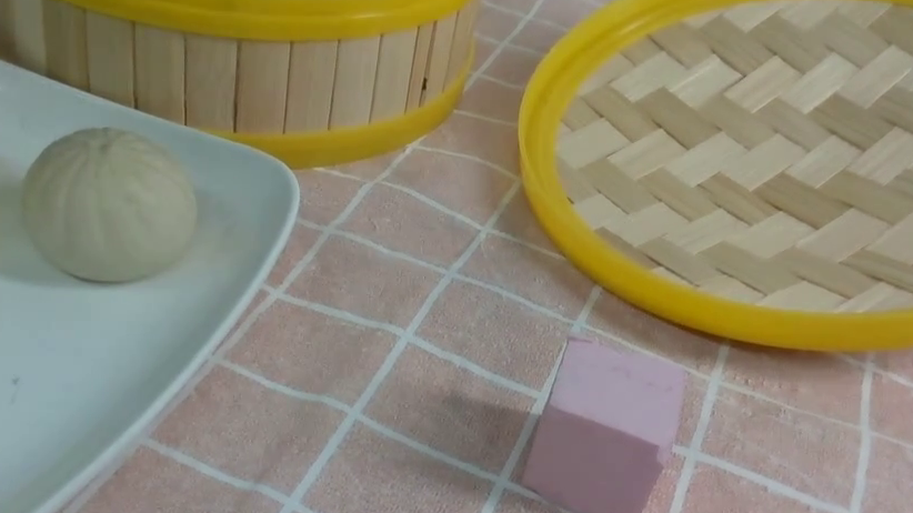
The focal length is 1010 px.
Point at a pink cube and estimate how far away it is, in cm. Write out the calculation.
Location: (602, 446)
Endpoints: (542, 412), (670, 454)
Apparent size = √((670 − 542)² + (454 − 412)²) = 135 px
Physical size ≈ 3.5 cm
Depth = focal length × physical size / apparent size = 1010 × 3.5 / 135 = 26.2 cm
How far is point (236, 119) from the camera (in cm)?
38.1
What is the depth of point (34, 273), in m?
0.322
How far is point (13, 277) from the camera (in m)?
0.320
